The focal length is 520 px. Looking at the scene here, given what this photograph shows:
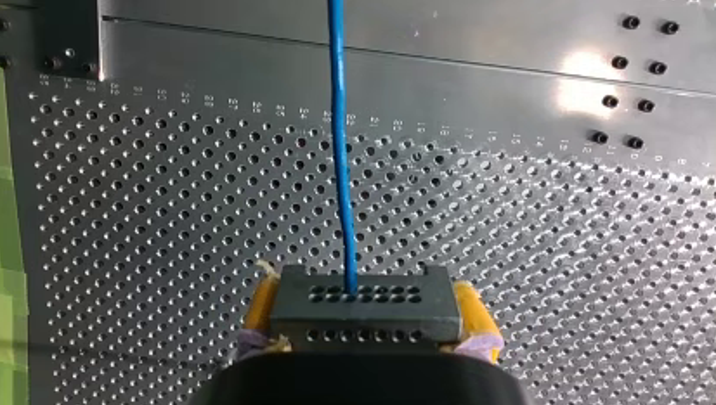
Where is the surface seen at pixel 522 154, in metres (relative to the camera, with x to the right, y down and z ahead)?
(0.140, -0.040, 0.444)

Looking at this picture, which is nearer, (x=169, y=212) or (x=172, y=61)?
(x=172, y=61)

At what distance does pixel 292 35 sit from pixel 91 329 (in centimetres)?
34.7

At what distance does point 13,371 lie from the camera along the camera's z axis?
1.751 feet

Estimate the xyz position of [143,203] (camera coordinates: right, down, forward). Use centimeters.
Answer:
(-19.3, 0.1, 47.2)

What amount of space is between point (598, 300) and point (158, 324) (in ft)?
1.377

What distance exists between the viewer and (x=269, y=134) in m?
0.448

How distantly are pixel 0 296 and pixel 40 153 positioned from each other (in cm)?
16.0

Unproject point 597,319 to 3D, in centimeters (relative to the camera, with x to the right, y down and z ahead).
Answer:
(22.5, 11.0, 48.9)

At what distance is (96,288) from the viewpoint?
0.500 metres

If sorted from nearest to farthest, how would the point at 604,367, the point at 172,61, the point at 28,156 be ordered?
1. the point at 172,61
2. the point at 28,156
3. the point at 604,367

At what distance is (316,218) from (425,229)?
0.324ft

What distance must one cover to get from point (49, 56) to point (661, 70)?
1.615 ft

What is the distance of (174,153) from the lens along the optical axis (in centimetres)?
45.6

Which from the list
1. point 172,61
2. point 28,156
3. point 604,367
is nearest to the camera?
point 172,61

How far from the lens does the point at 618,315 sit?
0.486 m

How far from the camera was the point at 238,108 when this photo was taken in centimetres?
44.2

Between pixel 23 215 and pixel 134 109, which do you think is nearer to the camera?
pixel 134 109

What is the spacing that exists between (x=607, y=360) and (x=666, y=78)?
264 millimetres

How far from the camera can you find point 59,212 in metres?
0.477

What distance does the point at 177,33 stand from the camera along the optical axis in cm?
42.7

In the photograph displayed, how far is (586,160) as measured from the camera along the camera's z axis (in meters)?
0.443

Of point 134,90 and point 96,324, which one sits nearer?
point 134,90
